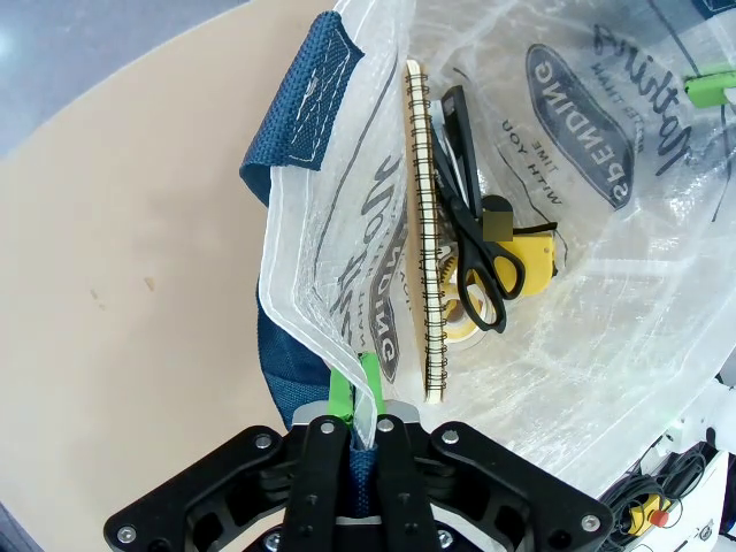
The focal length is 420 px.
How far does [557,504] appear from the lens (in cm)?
8.1

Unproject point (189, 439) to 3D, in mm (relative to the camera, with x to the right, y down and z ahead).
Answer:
(-173, 153, 359)

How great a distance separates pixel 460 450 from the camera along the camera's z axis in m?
0.103

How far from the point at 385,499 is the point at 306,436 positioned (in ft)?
0.101

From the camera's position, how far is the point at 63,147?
298mm

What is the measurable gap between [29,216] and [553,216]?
0.476 m

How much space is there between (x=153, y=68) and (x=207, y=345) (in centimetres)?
25.8

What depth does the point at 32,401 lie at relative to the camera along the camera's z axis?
32.0cm

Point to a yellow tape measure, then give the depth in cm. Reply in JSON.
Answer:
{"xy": [529, 259], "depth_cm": 34.4}

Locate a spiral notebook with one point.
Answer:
[422, 229]

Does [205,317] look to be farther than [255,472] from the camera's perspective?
Yes

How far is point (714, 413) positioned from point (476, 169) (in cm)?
64.6

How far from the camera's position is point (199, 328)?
0.348m

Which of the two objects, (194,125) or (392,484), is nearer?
(392,484)

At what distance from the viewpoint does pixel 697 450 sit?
696mm

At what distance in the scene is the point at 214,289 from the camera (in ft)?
1.136

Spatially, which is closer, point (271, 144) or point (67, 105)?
point (271, 144)

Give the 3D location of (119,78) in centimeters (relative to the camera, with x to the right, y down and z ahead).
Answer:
(-22.7, -18.5, 30.0)

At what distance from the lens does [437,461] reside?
105 mm
